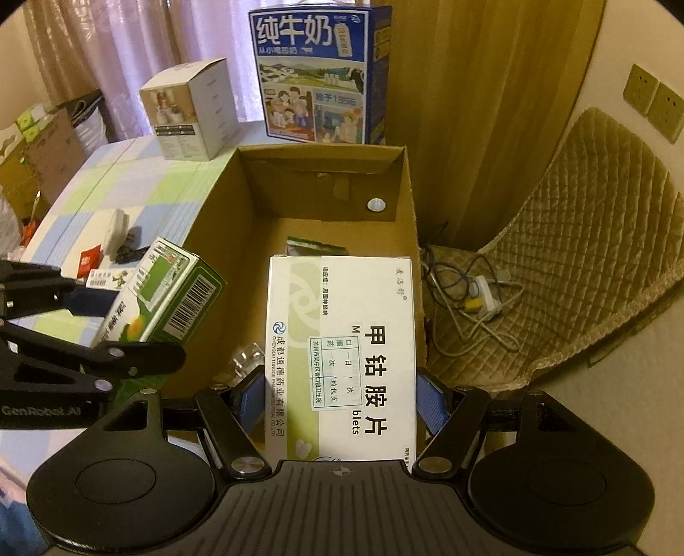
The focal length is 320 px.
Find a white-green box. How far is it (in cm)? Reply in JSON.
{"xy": [340, 329], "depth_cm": 13.3}
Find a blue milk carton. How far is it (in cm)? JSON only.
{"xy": [321, 58], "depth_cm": 40.1}
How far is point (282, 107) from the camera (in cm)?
51.3
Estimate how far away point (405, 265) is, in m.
0.142
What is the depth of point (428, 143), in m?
0.667
